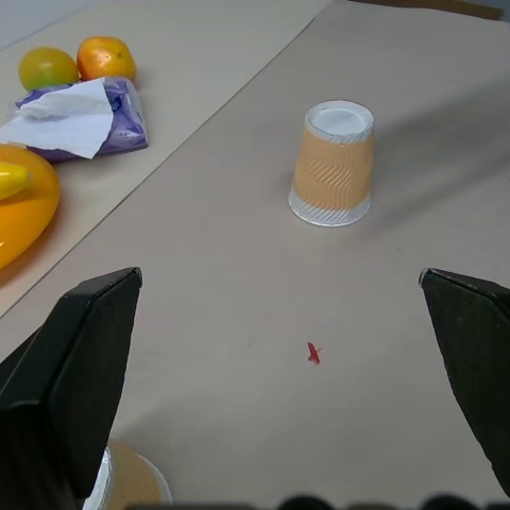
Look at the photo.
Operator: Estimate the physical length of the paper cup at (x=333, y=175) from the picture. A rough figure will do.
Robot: Approximately 10 centimeters.
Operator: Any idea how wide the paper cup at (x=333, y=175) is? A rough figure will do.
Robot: Approximately 6 centimeters.
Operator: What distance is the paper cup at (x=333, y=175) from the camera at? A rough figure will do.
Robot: Approximately 32 centimeters.
